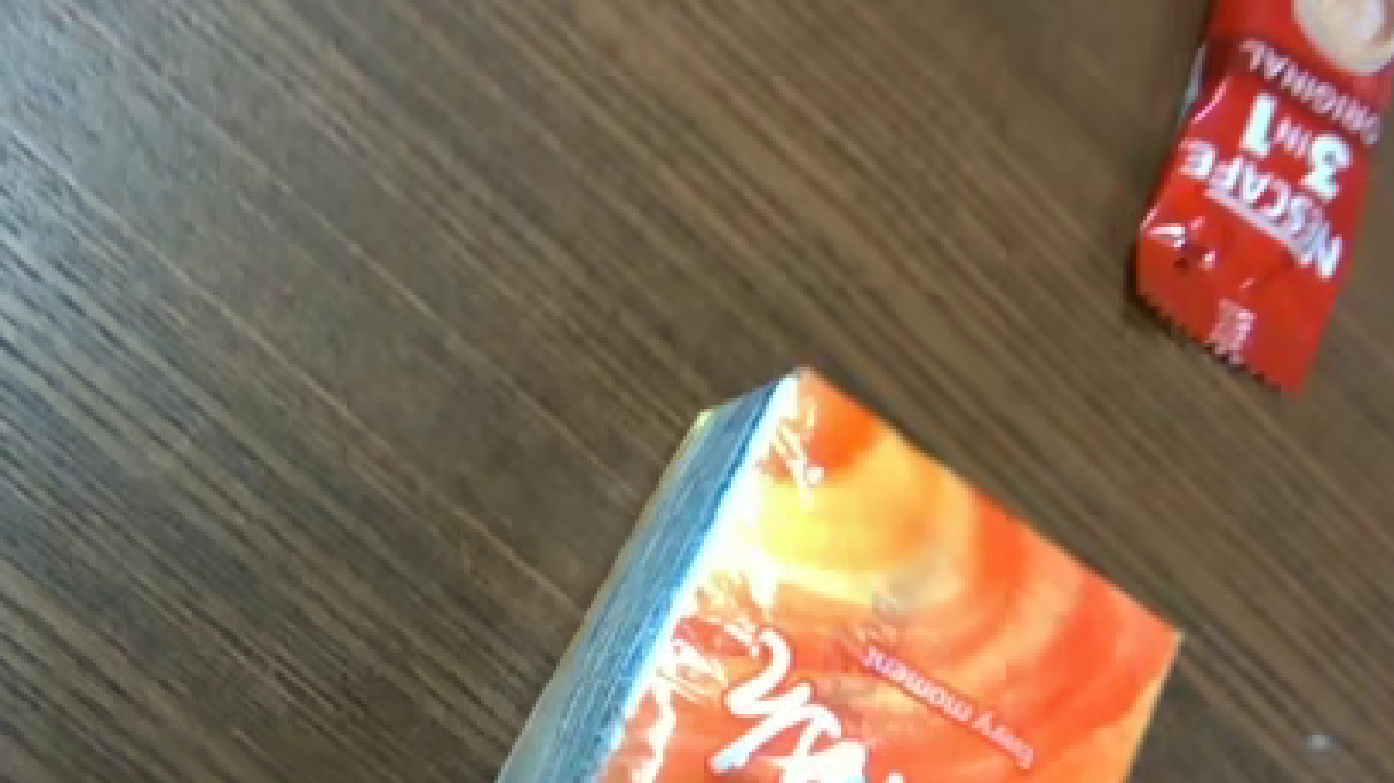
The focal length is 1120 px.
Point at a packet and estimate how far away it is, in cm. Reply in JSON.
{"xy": [1248, 228], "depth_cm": 15.0}
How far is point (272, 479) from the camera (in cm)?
11.8
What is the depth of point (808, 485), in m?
0.100
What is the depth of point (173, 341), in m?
0.117
